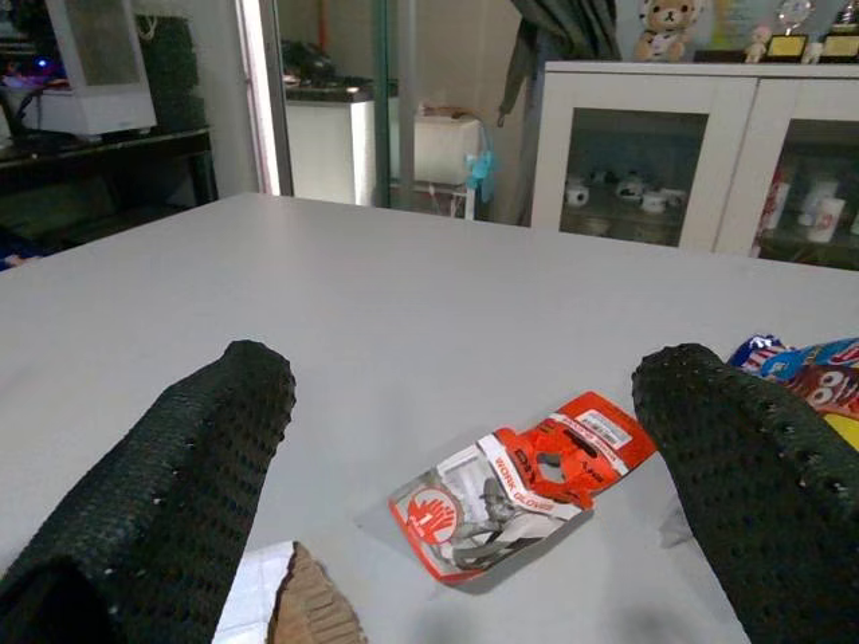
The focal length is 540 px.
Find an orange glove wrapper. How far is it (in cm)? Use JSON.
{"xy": [517, 485], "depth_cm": 26.3}
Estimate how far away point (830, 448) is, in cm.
6.7
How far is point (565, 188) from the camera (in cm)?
108.6
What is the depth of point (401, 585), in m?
0.22
